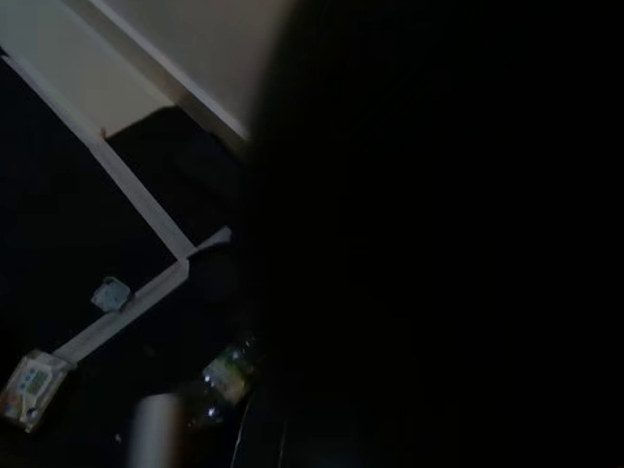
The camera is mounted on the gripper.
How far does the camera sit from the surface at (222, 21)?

approximately 65.7 centimeters

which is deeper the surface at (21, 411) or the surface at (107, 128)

the surface at (107, 128)

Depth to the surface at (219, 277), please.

approximately 76.9 centimeters

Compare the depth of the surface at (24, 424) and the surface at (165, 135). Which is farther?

the surface at (165, 135)

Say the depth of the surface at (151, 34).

approximately 86.4 centimeters

